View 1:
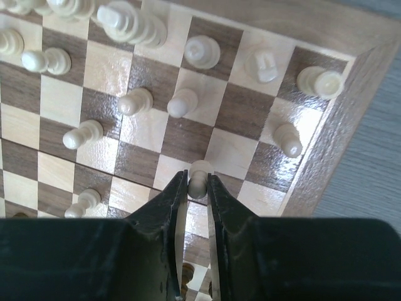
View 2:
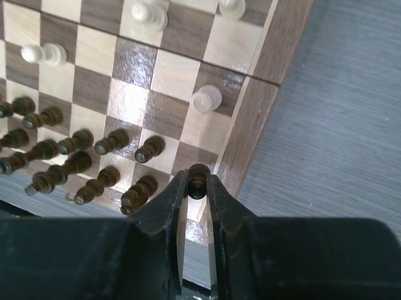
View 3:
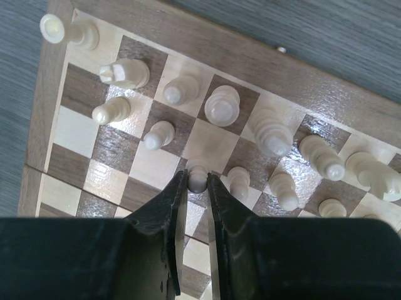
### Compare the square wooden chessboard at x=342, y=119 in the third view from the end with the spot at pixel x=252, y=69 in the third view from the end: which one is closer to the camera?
The spot at pixel x=252, y=69 in the third view from the end.

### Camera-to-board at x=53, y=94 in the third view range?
16.7 cm.

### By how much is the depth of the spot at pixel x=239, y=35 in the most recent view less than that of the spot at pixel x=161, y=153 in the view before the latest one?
4.7 cm.

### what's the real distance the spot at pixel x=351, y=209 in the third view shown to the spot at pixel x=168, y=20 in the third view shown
17.0 cm.

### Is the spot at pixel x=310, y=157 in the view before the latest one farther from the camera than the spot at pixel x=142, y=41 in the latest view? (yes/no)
Yes.

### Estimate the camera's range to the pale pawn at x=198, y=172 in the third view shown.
14.3 cm.

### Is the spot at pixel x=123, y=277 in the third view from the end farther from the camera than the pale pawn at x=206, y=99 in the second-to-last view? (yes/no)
No.

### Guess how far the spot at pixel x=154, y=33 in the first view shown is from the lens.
13.1 cm.

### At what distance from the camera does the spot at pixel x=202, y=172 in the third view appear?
14.3 cm.

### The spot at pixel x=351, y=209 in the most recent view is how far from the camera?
16.5 cm.

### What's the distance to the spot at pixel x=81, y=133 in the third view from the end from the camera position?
15.2 cm.

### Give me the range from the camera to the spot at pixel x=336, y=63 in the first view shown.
13.7 cm.

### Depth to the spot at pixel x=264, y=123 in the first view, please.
15.4 cm.

